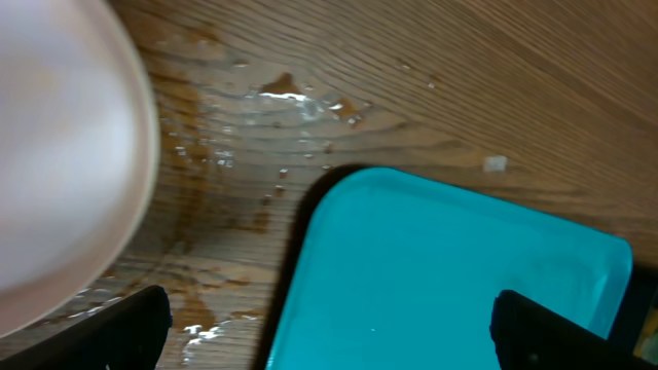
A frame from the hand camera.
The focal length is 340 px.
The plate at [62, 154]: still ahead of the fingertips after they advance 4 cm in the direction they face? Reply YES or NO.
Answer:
YES
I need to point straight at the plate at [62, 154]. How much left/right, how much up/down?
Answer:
12.7 cm left / 1.6 cm up
